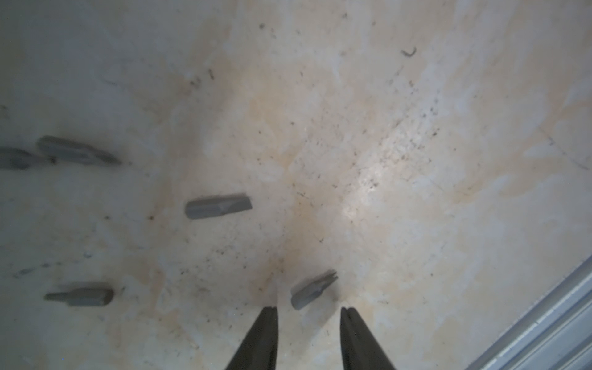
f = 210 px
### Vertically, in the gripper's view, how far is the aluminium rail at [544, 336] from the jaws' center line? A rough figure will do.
3 cm down

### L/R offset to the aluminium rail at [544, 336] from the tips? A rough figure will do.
14 cm right

